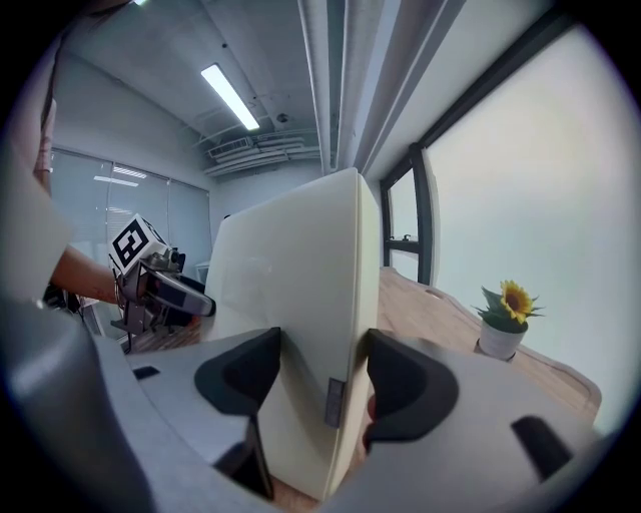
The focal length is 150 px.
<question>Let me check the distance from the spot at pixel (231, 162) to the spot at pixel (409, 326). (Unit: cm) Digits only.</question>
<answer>366</answer>
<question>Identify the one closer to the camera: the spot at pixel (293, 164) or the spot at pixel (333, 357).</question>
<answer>spot at pixel (333, 357)</answer>
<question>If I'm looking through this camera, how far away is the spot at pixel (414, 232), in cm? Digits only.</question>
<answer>139</answer>
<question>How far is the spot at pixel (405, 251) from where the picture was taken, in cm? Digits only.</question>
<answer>158</answer>
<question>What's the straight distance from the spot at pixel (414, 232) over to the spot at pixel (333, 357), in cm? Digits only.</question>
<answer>162</answer>
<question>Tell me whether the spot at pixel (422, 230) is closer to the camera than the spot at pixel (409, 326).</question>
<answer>No</answer>
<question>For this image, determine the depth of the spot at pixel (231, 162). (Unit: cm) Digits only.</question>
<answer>253</answer>
